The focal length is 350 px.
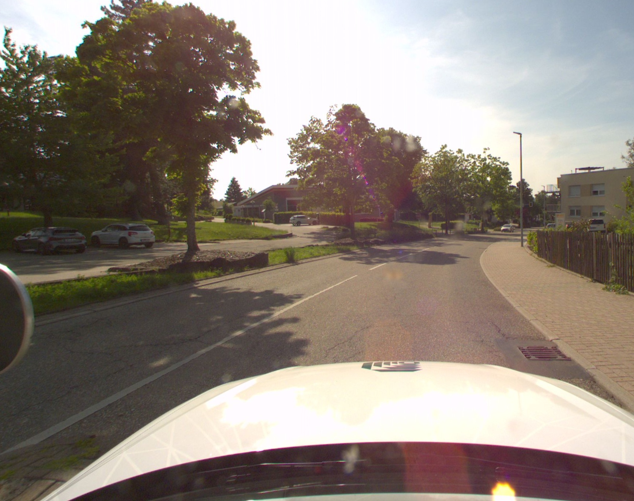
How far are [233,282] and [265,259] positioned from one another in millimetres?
3699

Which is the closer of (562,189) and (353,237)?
(353,237)

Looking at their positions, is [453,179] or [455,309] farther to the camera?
[453,179]

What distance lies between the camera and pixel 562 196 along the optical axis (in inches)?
1816

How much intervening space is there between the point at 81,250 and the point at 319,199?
26.5 metres

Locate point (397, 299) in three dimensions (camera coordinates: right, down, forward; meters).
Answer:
(1.78, 1.04, 7.56)

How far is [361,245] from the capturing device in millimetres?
24895

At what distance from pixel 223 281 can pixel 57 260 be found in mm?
12800

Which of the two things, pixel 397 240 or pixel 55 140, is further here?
pixel 397 240

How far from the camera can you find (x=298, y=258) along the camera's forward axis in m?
16.5

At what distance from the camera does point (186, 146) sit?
11.9m

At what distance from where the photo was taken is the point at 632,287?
623 cm

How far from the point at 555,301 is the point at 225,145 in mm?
10831

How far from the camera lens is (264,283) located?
419 inches

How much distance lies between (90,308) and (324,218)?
165 ft

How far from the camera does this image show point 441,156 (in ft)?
135

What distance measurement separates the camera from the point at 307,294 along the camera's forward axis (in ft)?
28.6

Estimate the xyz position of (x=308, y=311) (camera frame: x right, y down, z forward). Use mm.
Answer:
(-105, 1144, 7095)

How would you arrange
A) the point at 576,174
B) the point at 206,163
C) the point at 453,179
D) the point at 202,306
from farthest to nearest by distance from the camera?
the point at 576,174, the point at 453,179, the point at 206,163, the point at 202,306

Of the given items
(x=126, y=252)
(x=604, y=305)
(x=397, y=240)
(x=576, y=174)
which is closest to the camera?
(x=604, y=305)

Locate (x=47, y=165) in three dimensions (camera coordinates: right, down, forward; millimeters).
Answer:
(-17545, -5712, 27432)

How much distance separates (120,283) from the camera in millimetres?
10146

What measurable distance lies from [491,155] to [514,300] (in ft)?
185
